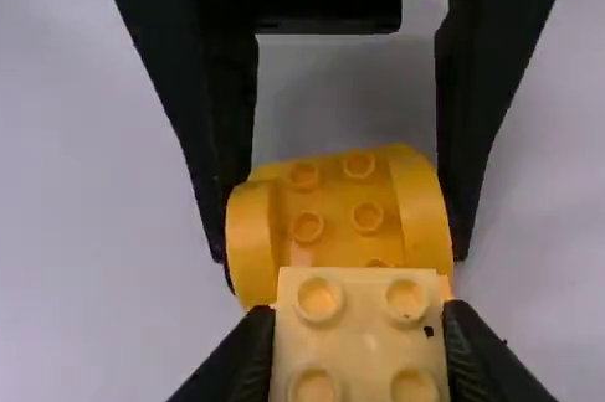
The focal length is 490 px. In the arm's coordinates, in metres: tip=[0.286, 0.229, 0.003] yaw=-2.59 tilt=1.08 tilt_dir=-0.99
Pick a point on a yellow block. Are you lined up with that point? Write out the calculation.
Yellow block: pixel (360, 371)
Where the gripper would land if it went straight down: (364, 331)
Error right in the image ≈ 0.000 m
Error up in the image ≈ -0.008 m
Image right, in the arm's axes = (cos(yaw), sin(yaw)) = (cos(-2.59), sin(-2.59)) = (-0.852, -0.524)
Image up, in the arm's axes = (-sin(yaw), cos(yaw)) = (0.524, -0.852)
Move = error right × image right + error up × image up = 0.000 × (-0.852, -0.524) + (-0.008) × (0.524, -0.852) = (-0.004, 0.007) m
Target = tip + move = (0.286, 0.229) + (-0.004, 0.007) = (0.282, 0.236) m
Distance to move = √((-0.004)² + 0.007²) = 0.008 m
Lined up (within 0.02 m)? 0.008 < 0.02, so yes
